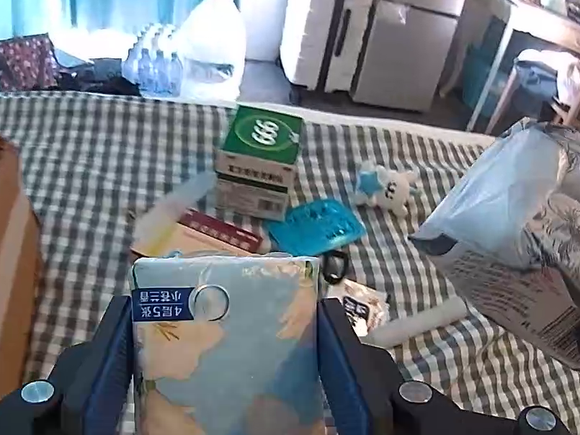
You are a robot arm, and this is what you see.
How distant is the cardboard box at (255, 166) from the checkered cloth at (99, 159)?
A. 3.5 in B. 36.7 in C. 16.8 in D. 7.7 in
D
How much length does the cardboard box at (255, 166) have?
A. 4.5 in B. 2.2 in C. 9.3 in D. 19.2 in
A
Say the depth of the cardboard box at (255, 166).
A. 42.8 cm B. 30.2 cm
A
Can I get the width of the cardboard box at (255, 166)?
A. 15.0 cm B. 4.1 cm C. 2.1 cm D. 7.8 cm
D
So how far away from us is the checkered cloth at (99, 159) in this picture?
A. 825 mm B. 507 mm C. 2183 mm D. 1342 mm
B
